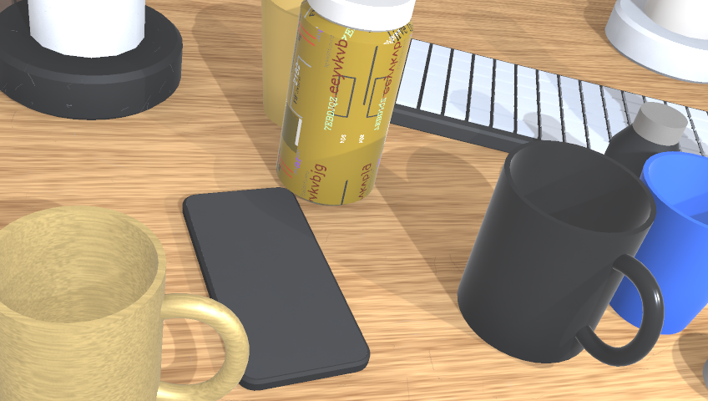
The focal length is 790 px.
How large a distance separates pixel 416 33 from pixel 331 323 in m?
0.40

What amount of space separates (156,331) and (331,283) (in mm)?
148

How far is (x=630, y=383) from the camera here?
43.8 cm

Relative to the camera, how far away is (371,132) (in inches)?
18.82

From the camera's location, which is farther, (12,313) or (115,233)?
(115,233)

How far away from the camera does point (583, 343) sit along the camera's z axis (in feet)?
1.39

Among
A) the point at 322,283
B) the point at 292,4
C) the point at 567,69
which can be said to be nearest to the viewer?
the point at 322,283

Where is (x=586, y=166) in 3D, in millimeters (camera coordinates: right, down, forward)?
(132, -19, 446)

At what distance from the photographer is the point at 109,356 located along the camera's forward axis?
0.956 feet

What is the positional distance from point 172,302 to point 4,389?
2.82 inches

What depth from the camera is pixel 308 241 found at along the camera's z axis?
0.47 m

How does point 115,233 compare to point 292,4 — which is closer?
point 115,233

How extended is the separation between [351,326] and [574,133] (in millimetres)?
286

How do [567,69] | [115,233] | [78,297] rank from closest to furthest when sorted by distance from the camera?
[115,233] → [78,297] → [567,69]

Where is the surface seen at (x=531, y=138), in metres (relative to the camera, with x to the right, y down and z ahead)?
(0.135, -0.047, 0.600)

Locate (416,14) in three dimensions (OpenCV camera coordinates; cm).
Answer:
(6.1, -18.2, 77.3)

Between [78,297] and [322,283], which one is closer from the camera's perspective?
[78,297]

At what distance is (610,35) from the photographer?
2.622ft

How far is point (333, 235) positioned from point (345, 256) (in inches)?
0.76

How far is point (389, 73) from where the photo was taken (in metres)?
0.46

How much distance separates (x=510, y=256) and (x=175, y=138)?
25.2 centimetres

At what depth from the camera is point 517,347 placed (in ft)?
1.42

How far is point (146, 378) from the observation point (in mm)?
320
